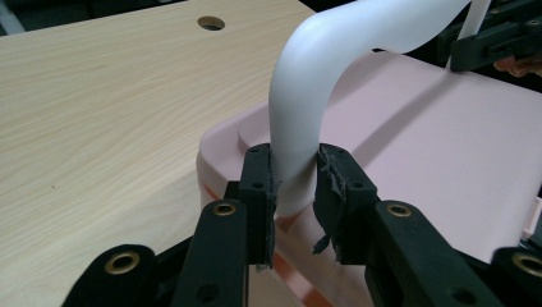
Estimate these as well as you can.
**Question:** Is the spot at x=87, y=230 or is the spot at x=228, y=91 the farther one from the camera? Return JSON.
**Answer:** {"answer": "spot at x=228, y=91"}

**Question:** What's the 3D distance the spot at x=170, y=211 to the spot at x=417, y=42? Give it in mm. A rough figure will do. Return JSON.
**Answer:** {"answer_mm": 257}

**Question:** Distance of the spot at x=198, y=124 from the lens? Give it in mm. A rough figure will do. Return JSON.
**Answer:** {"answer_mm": 359}

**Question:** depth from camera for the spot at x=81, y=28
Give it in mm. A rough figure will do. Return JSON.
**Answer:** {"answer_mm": 422}

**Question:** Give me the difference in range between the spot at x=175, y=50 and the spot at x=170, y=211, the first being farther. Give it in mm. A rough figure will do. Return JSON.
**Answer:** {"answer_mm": 155}

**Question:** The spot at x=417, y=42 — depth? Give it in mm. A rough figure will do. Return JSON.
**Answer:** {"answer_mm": 118}

